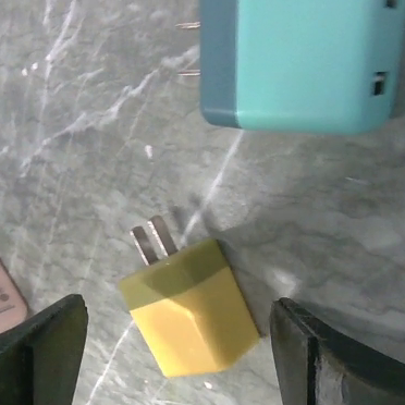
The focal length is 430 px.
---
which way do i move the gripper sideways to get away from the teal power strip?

left

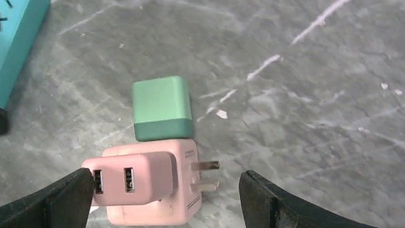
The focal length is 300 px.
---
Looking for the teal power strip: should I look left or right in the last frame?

left

